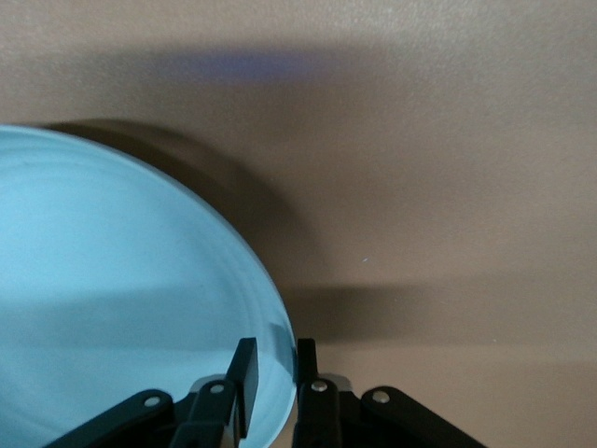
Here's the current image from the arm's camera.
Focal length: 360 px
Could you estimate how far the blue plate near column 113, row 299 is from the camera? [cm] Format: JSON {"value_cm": 18.1}
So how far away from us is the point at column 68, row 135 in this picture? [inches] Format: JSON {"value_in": 5.3}
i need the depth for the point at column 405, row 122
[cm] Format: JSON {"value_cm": 13.4}
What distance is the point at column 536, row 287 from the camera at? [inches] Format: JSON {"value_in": 6.3}
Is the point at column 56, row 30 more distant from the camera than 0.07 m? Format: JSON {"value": true}
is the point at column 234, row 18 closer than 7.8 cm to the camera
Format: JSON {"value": false}
